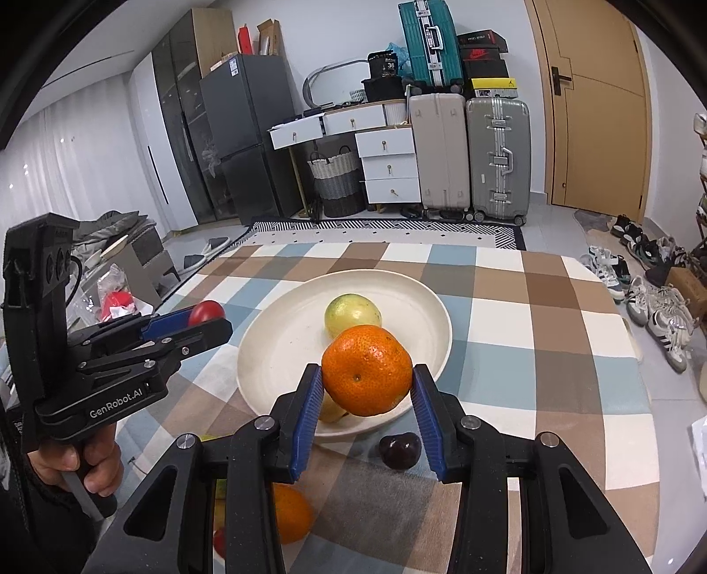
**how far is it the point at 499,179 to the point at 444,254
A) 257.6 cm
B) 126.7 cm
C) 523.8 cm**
B

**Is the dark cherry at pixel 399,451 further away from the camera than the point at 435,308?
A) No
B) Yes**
A

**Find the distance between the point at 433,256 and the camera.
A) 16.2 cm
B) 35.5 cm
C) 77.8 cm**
B

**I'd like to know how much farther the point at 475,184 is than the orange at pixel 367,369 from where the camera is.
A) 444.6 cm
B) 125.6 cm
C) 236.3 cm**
B

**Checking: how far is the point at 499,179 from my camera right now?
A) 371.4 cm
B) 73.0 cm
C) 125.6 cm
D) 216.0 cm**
C

